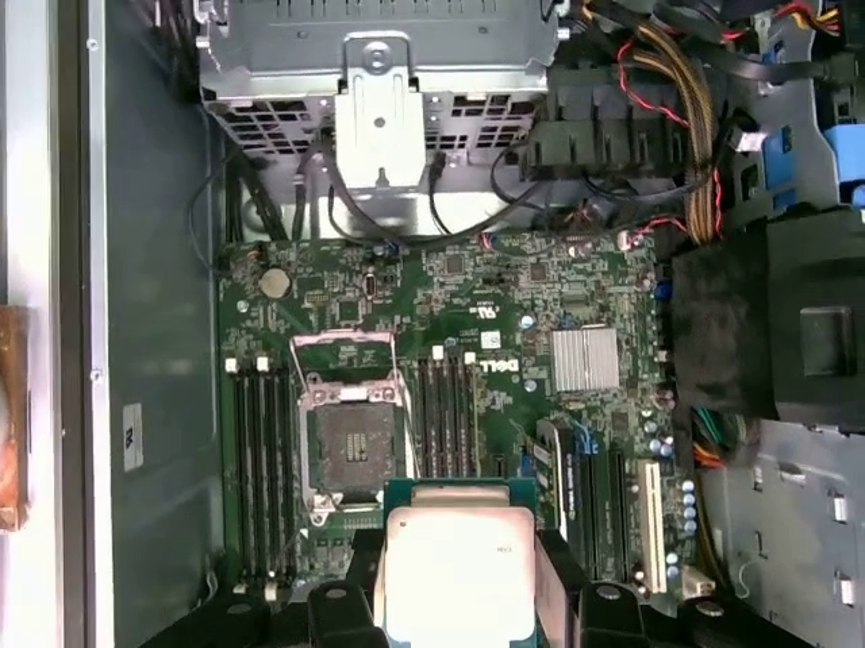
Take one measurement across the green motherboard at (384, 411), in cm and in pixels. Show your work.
True size ≈ 30.5 cm
Edges: (221, 417), (668, 403)
Size in the image = √((668 - 221)² + (417 - 403)²) = 447 px
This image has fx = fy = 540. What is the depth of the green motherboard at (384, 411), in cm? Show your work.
Depth = focal length · true size / size in the image = 540 · 30.5 / 447 = 36.8 cm
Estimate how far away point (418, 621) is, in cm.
14.9
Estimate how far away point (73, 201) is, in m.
0.22
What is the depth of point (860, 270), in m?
0.23
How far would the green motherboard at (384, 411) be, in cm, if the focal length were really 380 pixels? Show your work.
Depth = focal length · true size / size in the image = 380 · 30.5 / 447 = 25.9 cm
